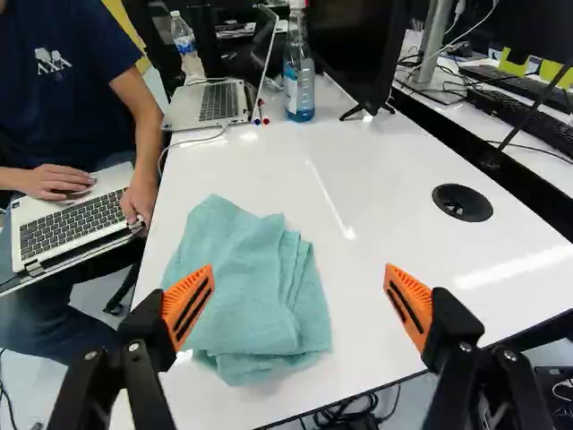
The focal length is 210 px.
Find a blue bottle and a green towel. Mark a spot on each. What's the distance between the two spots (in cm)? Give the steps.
Blue bottle: pixel (297, 72), depth ≈ 47.2 cm
Green towel: pixel (263, 324), depth ≈ 18.5 cm
Offset across the image ≈ 42.5 cm
Depth offset = 47.2 − 18.5 = 28.7 cm
Total distance = √(offset across the image² + depth offset²) = √(42.5² + 28.7²) = 51.3 cm
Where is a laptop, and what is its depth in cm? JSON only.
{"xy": [203, 103], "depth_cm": 61.9}
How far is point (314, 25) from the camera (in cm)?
68.3
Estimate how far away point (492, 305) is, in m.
0.238
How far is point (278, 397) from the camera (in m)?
0.190
